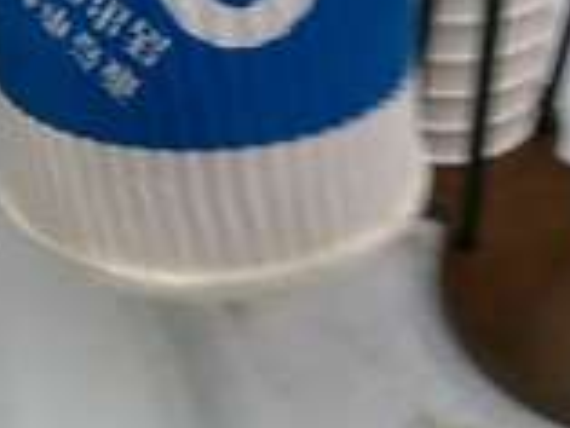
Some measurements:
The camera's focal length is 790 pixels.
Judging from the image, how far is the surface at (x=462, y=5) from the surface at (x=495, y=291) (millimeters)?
92 millimetres
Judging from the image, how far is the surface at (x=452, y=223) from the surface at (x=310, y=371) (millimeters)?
72 millimetres
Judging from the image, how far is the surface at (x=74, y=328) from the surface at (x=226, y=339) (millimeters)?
50 millimetres
